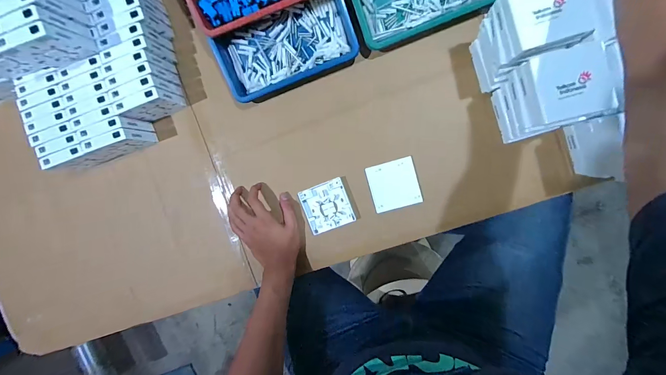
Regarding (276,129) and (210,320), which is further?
(210,320)

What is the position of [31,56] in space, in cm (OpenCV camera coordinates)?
(-46.2, -20.1, 45.8)

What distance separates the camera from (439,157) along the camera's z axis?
0.569 m

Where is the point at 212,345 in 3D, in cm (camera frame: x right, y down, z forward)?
(-59.5, 77.8, 147.3)

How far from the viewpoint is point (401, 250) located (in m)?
0.973

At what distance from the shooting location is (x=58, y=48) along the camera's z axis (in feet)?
1.536

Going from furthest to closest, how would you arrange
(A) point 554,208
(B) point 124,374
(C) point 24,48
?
(B) point 124,374, (A) point 554,208, (C) point 24,48

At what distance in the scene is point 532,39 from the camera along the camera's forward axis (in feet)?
1.237

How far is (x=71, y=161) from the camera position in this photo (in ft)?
1.735

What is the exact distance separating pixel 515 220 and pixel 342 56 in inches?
17.06

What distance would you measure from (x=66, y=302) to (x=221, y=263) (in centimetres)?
39.3

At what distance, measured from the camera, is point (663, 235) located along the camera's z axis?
0.201 meters

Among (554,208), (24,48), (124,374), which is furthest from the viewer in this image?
(124,374)

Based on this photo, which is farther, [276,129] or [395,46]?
[276,129]

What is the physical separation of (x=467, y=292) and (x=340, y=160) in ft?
1.149

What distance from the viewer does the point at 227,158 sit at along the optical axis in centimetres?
57.8

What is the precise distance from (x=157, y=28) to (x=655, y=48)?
2.204ft

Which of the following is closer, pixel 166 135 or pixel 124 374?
pixel 166 135

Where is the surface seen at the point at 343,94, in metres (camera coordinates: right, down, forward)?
(0.022, -0.185, 0.595)

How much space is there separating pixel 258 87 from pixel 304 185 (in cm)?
20.7

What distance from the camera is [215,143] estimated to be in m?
0.582

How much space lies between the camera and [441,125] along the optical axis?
560 mm

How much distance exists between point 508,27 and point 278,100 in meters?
0.382
